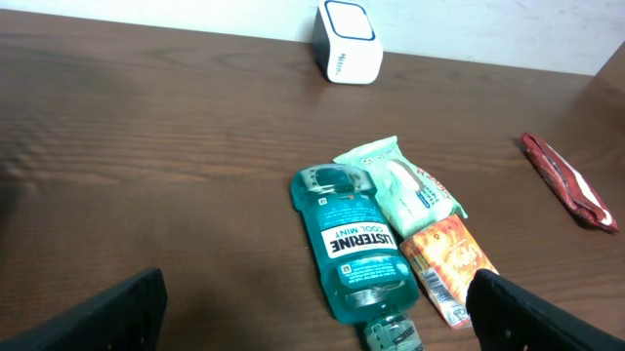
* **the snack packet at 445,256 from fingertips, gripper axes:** 99mm to the right, then 87mm down, then 116mm forward
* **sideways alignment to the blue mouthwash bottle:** 36mm to the right
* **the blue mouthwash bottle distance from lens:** 211mm
